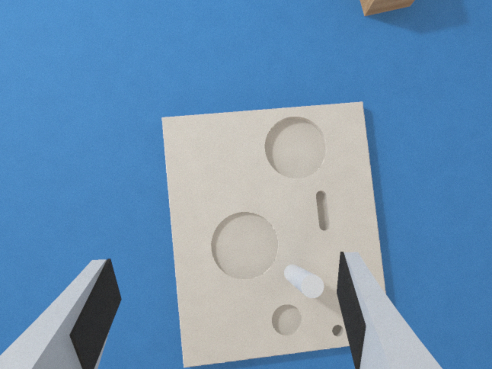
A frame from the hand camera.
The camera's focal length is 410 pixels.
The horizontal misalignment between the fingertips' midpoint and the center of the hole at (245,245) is 1.1 cm.
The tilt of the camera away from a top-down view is 7 deg.
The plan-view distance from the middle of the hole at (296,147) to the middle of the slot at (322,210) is 4.4 cm.
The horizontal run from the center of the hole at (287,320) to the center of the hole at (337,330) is 3.2 cm.
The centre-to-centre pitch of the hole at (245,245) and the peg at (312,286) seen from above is 3.4 cm.
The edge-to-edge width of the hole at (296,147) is 4.0 cm.
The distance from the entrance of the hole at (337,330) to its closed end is 0.6 cm.
